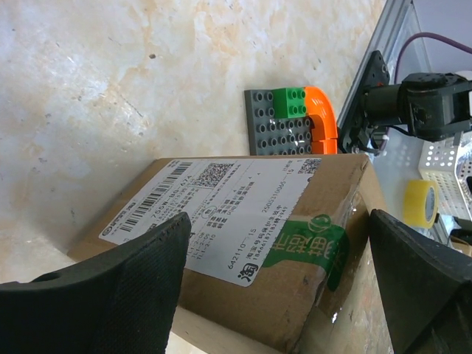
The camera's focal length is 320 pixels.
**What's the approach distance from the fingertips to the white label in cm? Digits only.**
2.2

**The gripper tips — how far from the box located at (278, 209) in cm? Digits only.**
0.4

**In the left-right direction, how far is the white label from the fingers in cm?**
left by 2.4

